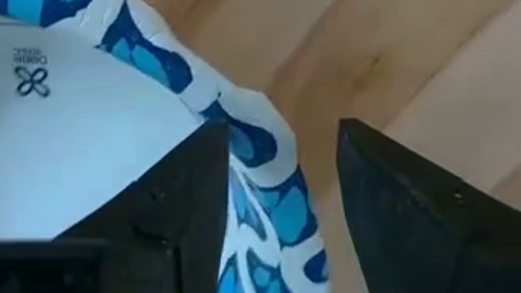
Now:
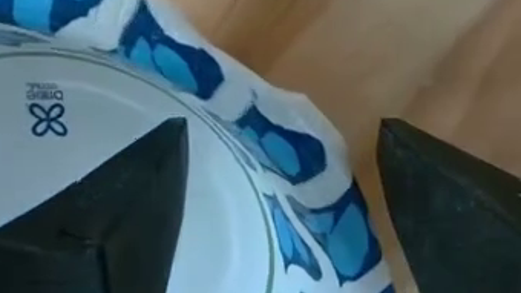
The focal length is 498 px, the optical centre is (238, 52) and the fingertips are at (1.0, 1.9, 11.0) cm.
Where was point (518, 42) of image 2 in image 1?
[326, 60]
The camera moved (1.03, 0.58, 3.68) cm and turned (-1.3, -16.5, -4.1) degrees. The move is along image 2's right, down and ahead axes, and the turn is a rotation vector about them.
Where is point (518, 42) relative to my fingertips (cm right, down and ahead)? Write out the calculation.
In image 1: (326, 60)
Lens distortion: small, but the shift is too small to rely on once the turn is undone
Depth ≈ 10.2 cm
Right of the camera = (x − centre x) × depth / focal length = (518 − 238) × 10.2 / 498 = 5.7 cm
Down from the camera = (y − centre y) × depth / focal length = (42 − 52) × 10.2 / 498 = -0.2 cm
Offset = (right, down, depth) − fingertips = (5.7, -0.2, 10.2) − (1.0, 1.9, 11.0) = (4.7, -2.1, -0.8) cm
Between the fingers? no
